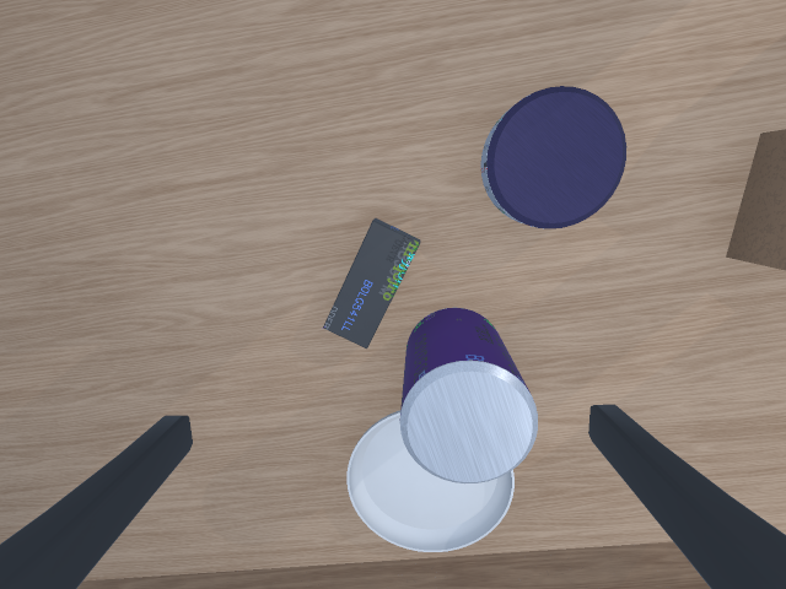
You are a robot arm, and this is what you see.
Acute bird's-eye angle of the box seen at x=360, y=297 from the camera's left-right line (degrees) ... 64
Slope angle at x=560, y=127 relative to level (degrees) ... 0
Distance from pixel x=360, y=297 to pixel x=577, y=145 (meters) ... 0.17
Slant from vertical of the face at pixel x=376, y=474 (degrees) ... 90
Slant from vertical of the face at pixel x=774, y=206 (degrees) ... 0
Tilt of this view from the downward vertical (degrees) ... 15
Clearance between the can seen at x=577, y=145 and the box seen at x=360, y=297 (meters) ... 0.06
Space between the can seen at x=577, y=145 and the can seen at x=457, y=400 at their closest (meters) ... 0.07
